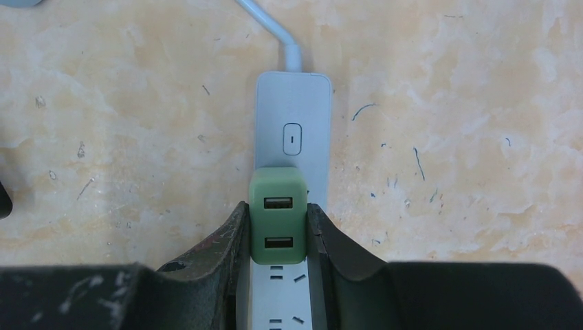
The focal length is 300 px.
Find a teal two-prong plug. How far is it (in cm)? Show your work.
Location: (278, 189)
Edges: (250, 216), (305, 215)
Size in pixels = √((305 - 250)² + (216 - 215)²) = 55 px
Real size ≈ 2.4 cm
Distance = focal length × real size / size in pixels = 300 × 2.4 / 55 = 13.1 cm
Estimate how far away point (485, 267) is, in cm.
3.4
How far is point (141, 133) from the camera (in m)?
0.193
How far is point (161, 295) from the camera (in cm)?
4.2
